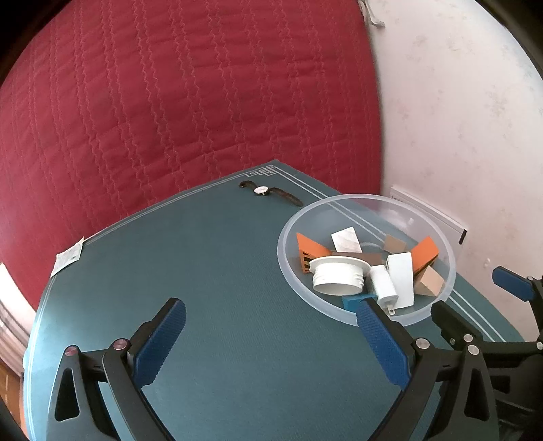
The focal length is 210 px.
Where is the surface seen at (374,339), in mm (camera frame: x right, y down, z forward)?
(49, 49, 85)

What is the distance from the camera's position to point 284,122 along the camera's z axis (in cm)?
55.5

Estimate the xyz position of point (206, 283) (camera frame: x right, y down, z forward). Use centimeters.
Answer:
(-8.8, 5.8, 26.2)

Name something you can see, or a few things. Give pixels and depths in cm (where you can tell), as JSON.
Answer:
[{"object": "wristwatch", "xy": [263, 190], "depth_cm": 43.1}, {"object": "paper tag", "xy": [68, 257]}]

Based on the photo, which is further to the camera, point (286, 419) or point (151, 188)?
point (151, 188)

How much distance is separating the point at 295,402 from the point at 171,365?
0.131 m

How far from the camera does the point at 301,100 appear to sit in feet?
1.748

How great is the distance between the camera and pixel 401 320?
0.477 ft

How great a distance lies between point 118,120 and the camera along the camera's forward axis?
36.4 cm

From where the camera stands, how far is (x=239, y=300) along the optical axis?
0.234 metres

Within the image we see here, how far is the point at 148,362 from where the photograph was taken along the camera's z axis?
63 millimetres

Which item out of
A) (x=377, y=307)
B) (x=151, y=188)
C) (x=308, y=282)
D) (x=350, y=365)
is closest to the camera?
(x=377, y=307)

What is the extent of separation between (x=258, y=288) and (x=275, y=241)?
86 mm

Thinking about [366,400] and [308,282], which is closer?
[366,400]

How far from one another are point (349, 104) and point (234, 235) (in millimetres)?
626

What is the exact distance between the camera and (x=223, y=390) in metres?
0.152

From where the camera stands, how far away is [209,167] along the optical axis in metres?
0.540

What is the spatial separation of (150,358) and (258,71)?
2.097ft
